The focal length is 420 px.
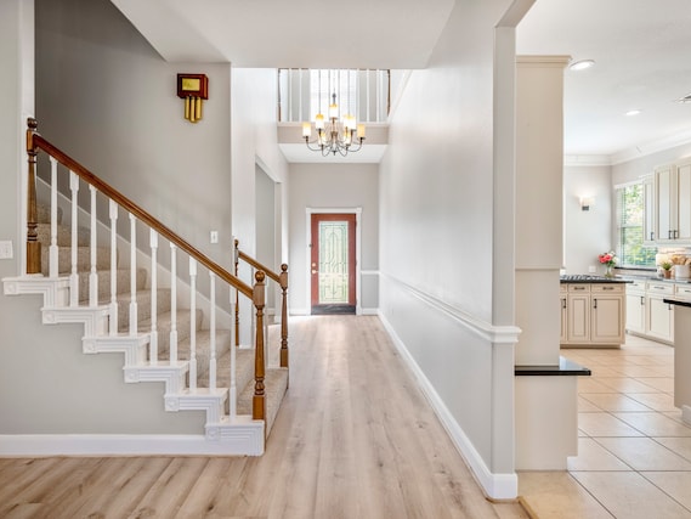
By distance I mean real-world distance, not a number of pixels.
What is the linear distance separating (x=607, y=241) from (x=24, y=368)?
849 centimetres

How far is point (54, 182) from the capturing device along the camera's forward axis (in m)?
2.66

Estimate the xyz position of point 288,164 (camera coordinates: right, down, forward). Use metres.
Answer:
(-1.13, -1.88, 8.41)

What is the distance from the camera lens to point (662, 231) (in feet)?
20.7

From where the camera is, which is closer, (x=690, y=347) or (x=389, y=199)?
(x=690, y=347)

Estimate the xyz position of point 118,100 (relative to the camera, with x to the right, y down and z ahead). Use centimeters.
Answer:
(-204, -143, 381)

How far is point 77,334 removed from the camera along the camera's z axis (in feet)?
8.85

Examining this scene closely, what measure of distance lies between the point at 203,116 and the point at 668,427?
4.50 meters

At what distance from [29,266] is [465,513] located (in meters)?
2.94

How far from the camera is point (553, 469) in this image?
8.12 feet

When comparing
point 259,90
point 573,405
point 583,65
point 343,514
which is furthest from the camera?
point 259,90

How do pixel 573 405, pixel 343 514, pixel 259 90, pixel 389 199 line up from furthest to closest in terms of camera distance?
pixel 389 199 → pixel 259 90 → pixel 573 405 → pixel 343 514

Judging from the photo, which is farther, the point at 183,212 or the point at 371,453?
the point at 183,212

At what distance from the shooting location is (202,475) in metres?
2.45

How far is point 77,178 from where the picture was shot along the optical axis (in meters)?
2.69

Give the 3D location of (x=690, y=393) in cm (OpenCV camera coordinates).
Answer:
(259, 100, 319)

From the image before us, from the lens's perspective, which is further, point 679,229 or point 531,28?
point 679,229

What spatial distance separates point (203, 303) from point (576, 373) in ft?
9.82

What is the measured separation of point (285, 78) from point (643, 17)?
6.02 meters

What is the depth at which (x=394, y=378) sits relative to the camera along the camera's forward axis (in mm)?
4309

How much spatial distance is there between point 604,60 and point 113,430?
5019 millimetres

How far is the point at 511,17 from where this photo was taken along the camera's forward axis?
6.88 ft

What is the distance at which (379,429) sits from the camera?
307 cm
